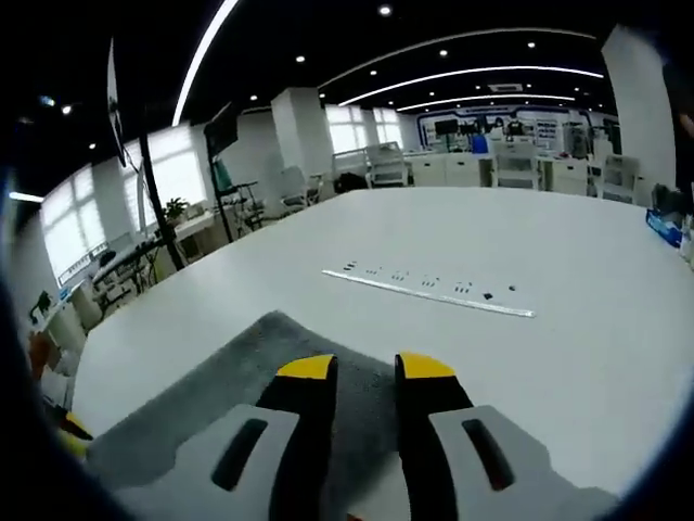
**Estimate the camera's range to the long white power strip at (428, 293).**
Around 9.9in.

**The spot at pixel (269, 140) vs the towel at (233, 375): is the first one nearer the camera?**
No.

**depth from camera for the spot at pixel (316, 339)**
Its depth is about 8.6in.

**Please report the distance between the lens and the spot at pixel (208, 261).**
Approximately 21.2in.

**Kindly provide the distance between the long white power strip at (428, 293) and the spot at pixel (269, 140).**
Somewhere around 209.0in.

